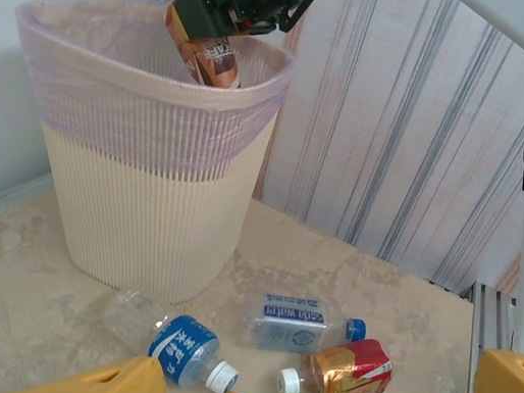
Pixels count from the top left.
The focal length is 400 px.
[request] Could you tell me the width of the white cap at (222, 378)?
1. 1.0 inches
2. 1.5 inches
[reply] 1.
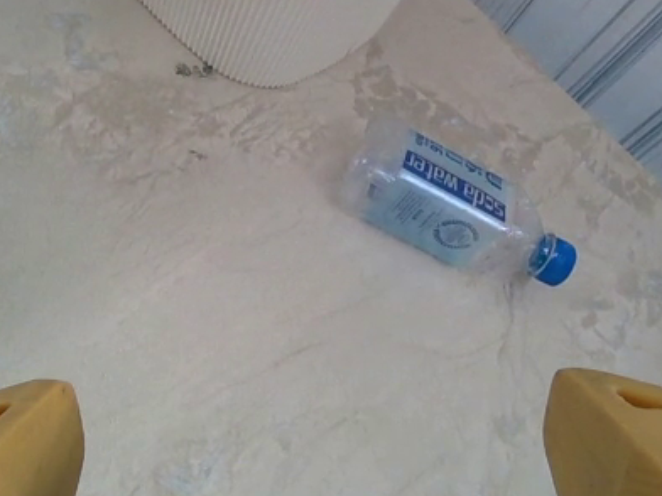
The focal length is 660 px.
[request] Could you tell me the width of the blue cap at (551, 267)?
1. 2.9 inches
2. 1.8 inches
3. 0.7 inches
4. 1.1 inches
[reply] 4.
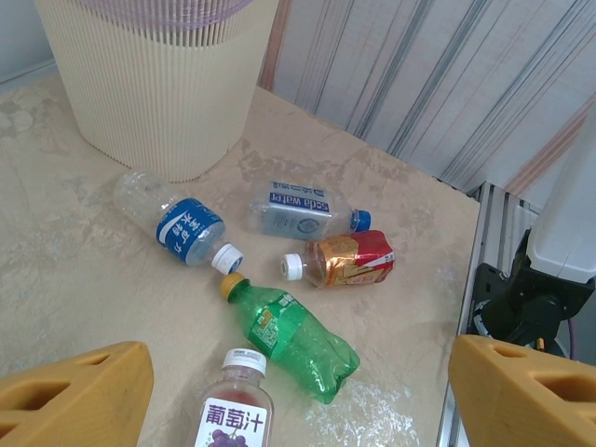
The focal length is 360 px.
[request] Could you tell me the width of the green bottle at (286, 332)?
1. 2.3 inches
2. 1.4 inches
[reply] 1.
